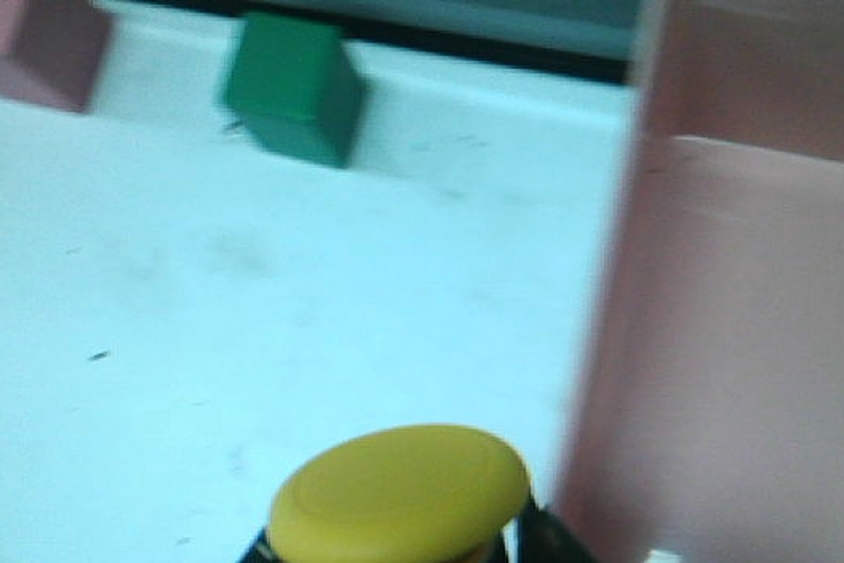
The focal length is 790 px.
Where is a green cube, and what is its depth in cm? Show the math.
Location: (296, 91)
Edge pixels: (231, 70), (362, 104)
Size in the image = √((362 − 231)² + (104 − 70)²) = 135 px
Actual size ≈ 6.4 cm
Distance from the camera = focal length × actual size ÷ size in the image = 790 × 6.4 ÷ 135 = 37.5 cm
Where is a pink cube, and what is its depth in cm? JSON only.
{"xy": [34, 48], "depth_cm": 38.5}
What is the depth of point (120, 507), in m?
0.381
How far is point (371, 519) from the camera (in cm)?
9.7
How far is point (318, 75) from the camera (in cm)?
34.9
